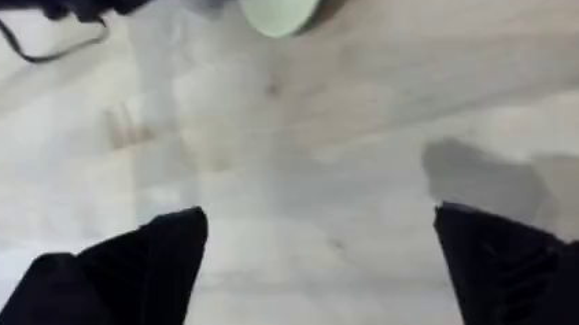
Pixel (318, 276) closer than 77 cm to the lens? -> Yes.
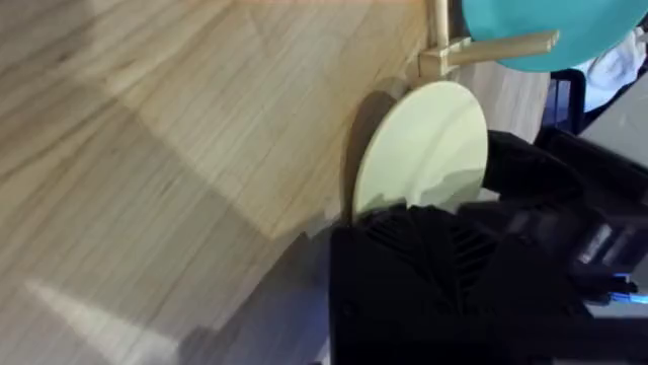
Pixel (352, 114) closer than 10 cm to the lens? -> No.
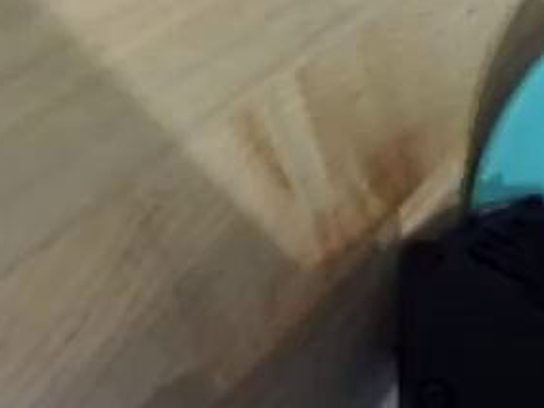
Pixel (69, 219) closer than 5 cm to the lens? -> No.
